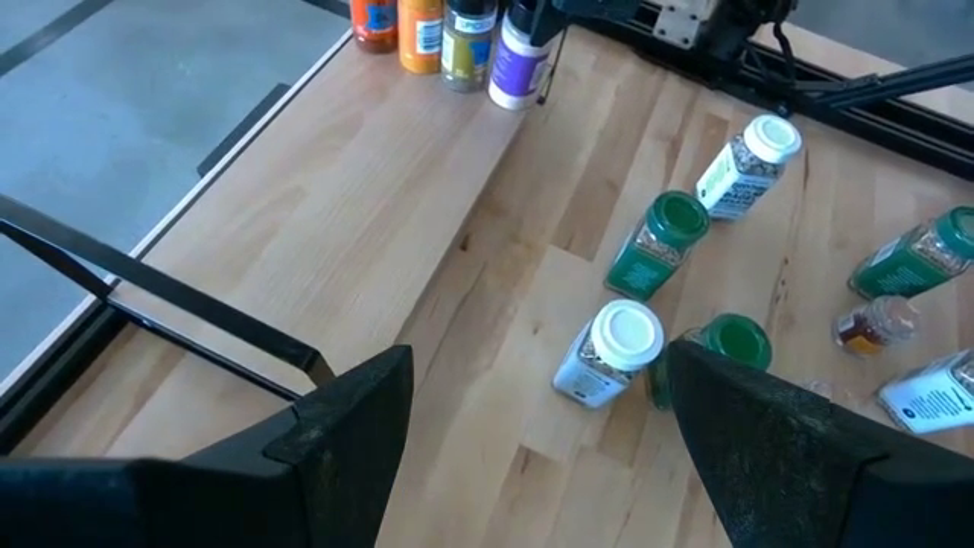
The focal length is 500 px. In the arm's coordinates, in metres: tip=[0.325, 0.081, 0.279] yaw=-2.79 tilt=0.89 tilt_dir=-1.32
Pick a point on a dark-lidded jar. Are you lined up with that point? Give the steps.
Dark-lidded jar: at (674, 223)
Going straight down, the gripper lands at: (460, 506)
Error right in the picture ≈ 0.147 m
Error up in the picture ≈ 0.179 m
Picture right, in the arm's axes = (cos(yaw), sin(yaw)) = (cos(-2.79), sin(-2.79)) = (-0.939, -0.344)
Picture up, in the arm's axes = (-sin(yaw), cos(yaw)) = (0.344, -0.939)
Move = error right * picture right + error up * picture up = 0.147 * (-0.939, -0.344) + 0.179 * (0.344, -0.939) = (-0.076, -0.219) m
New position = tip + move = (0.325, 0.081) + (-0.076, -0.219) = (0.249, -0.138) m
Distance to move = sqrt((-0.076)^2 + (-0.219)^2) = 0.232 m
Lined up (within 0.02 m)? 0.232 >= 0.02, so no
